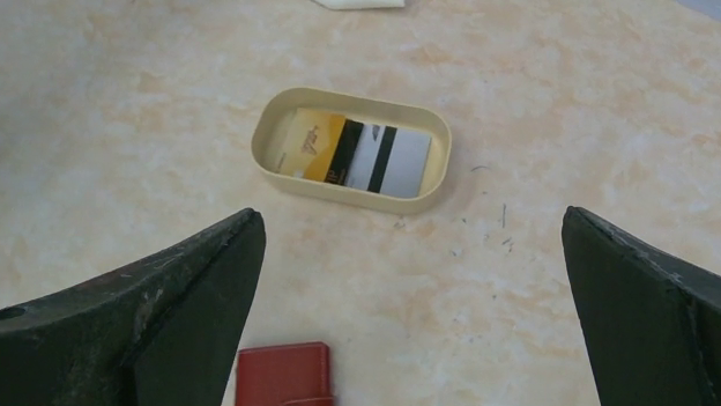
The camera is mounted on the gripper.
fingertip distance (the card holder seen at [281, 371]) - 0.315 m
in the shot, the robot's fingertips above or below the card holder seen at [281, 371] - above
